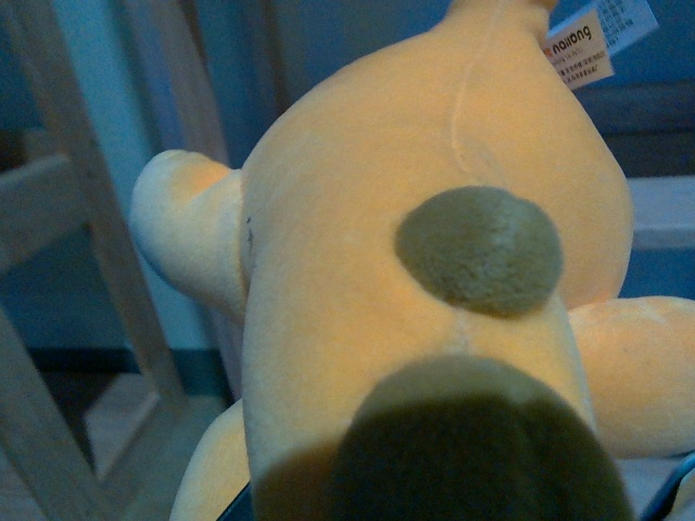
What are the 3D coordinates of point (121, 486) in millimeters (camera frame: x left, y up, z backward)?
(340, -333, -642)

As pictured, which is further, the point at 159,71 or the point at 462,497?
the point at 159,71

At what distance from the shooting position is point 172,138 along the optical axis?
29.9 centimetres

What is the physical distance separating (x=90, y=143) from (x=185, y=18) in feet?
1.194

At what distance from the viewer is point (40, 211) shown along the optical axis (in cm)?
51.4

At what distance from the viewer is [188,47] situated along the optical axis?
11.95 inches

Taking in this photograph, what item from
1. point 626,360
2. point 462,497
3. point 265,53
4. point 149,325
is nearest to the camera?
point 462,497

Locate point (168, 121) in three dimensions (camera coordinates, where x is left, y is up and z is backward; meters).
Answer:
(0.122, 0.099, -0.294)

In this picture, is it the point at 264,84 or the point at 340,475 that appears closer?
the point at 340,475

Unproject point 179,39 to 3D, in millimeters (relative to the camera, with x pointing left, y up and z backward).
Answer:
(115, 155, -293)

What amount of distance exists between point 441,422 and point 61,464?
635mm

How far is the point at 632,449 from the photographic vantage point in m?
0.100

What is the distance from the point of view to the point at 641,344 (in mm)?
100

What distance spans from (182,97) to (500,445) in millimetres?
308

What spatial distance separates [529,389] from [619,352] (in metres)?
0.049

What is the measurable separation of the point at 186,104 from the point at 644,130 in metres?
0.498

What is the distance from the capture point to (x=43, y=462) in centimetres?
50.3

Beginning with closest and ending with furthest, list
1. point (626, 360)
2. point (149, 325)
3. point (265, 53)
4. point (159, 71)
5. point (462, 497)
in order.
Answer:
point (462, 497) < point (626, 360) < point (159, 71) < point (265, 53) < point (149, 325)

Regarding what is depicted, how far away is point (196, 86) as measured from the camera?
1.031 feet

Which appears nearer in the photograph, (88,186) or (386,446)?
(386,446)

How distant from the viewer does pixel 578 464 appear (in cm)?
6.3

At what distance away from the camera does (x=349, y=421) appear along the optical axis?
6.9 centimetres
